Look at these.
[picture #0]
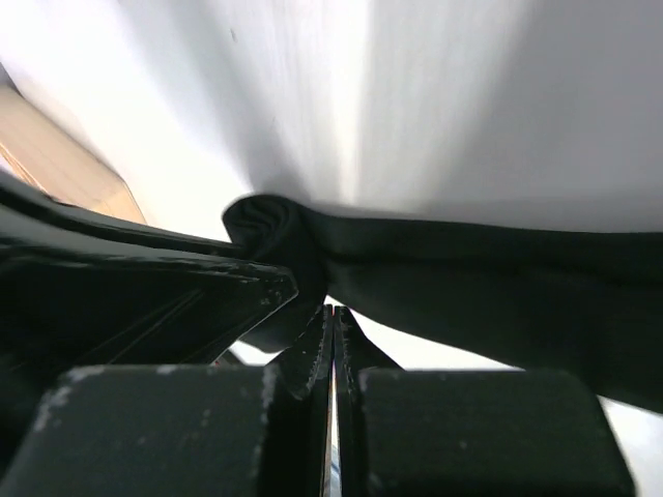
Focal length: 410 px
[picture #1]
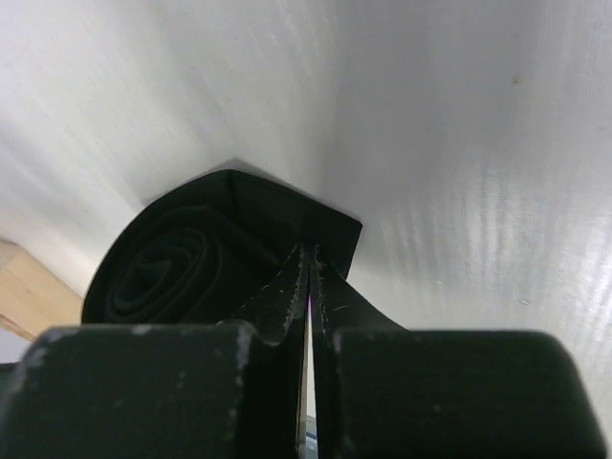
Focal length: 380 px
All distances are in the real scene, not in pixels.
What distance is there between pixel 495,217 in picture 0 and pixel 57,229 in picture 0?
About 126 mm
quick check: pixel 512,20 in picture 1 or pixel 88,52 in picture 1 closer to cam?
Pixel 512,20 in picture 1
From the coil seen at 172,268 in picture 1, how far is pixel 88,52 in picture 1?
About 92 mm
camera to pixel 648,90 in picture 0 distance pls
About 64 mm
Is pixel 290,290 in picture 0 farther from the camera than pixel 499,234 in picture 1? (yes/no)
Yes
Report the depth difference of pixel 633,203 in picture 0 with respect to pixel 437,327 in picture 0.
About -58 mm
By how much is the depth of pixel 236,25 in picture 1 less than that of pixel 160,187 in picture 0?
187 mm
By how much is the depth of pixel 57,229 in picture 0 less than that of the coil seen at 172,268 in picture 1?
43 mm
